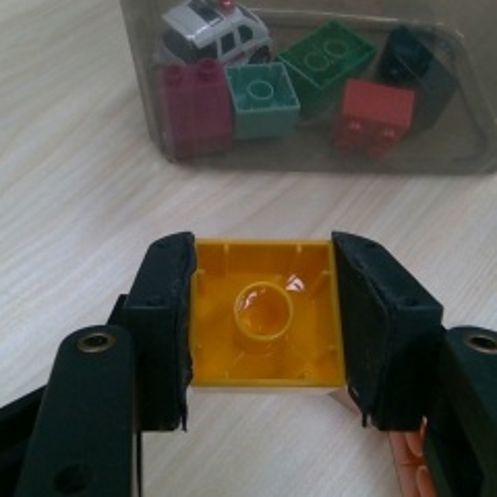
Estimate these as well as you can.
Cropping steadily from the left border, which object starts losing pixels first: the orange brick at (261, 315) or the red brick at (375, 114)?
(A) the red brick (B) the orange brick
(B) the orange brick
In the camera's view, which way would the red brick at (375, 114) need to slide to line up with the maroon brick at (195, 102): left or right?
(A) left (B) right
(A) left
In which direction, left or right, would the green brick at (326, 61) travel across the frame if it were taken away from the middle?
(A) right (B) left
(A) right
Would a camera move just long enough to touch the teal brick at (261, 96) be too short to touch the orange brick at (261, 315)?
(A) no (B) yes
(A) no
